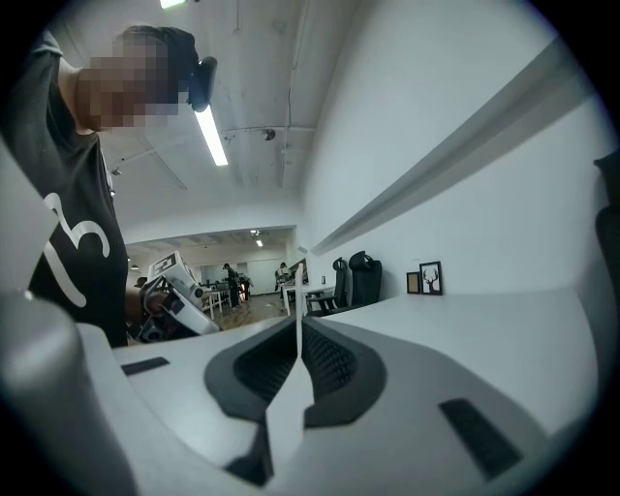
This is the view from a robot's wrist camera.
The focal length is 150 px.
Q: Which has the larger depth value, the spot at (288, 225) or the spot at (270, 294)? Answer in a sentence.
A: Of the spot at (288, 225) and the spot at (270, 294), the more remote from the camera is the spot at (270, 294).
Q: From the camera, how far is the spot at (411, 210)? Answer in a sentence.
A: Relative to the camera, the spot at (411, 210) sits at a depth of 2.8 ft.
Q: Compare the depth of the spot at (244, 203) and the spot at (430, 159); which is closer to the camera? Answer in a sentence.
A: The spot at (244, 203) and the spot at (430, 159) differ in depth, and the closer of them is the spot at (430, 159).
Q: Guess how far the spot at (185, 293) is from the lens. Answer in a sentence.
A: Seen from the camera, the spot at (185, 293) lies at a depth of 0.7 ft.
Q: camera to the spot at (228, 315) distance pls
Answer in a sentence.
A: The spot at (228, 315) has a depth from the camera of 11.6 ft.
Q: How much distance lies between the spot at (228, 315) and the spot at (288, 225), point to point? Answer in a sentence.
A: The estimated distance from the spot at (288, 225) to the spot at (228, 315) is 9.7 ft.
